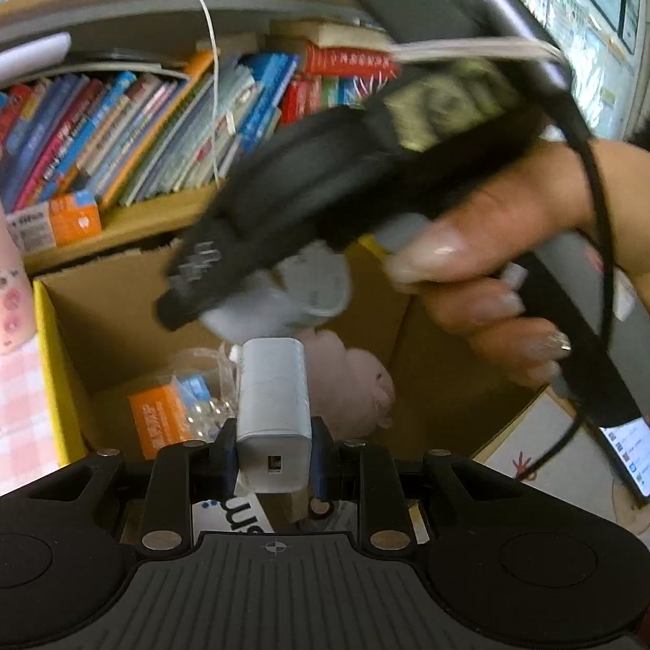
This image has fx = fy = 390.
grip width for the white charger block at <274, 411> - 2.4 cm
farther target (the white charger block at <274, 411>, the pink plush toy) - the pink plush toy
